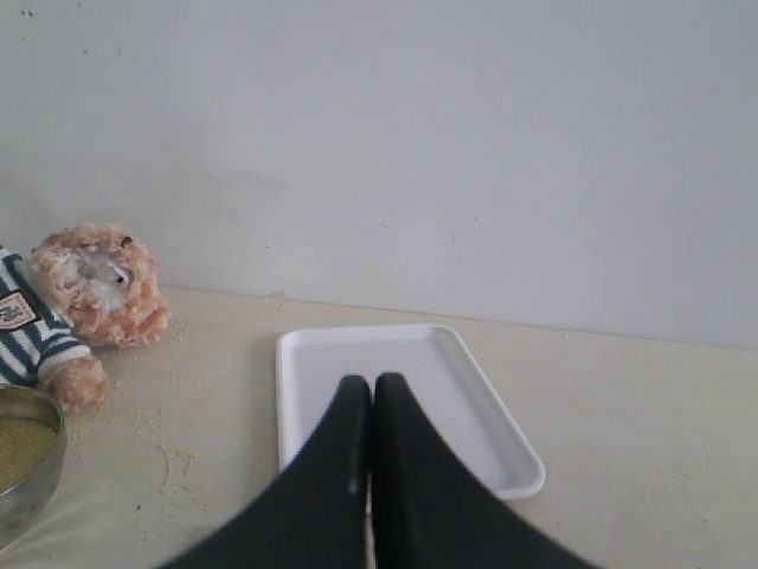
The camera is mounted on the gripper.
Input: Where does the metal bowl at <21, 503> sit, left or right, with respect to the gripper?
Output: Left
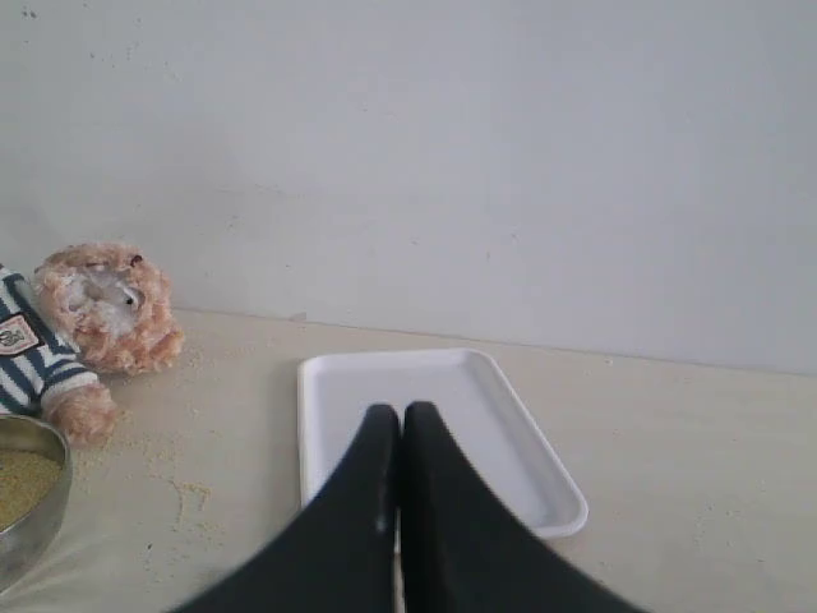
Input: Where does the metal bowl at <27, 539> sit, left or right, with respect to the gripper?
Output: Left
